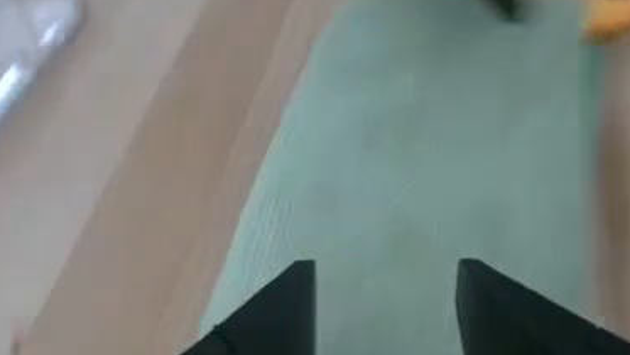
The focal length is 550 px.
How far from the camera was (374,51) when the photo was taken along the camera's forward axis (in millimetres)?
240

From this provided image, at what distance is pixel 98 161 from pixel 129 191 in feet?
0.080

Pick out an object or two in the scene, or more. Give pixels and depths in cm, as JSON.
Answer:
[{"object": "sage cloth", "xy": [419, 205], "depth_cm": 19.1}]

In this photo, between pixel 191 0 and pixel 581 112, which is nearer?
pixel 581 112

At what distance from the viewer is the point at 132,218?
0.213m

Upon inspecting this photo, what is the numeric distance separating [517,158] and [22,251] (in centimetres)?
19.0

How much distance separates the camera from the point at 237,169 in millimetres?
218

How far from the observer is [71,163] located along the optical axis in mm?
236

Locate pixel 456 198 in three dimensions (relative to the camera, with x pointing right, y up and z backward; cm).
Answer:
(5.0, -0.7, -19.0)

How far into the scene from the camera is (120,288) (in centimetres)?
19.5

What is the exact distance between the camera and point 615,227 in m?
0.176

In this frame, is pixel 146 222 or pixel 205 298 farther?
pixel 146 222

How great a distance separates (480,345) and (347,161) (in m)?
0.125

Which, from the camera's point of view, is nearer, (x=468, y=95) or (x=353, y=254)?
(x=353, y=254)

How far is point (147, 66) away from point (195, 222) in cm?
9.8

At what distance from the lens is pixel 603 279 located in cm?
16.6

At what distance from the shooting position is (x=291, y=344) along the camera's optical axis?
0.074m

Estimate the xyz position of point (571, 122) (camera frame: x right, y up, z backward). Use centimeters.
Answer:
(9.7, 2.1, -20.2)
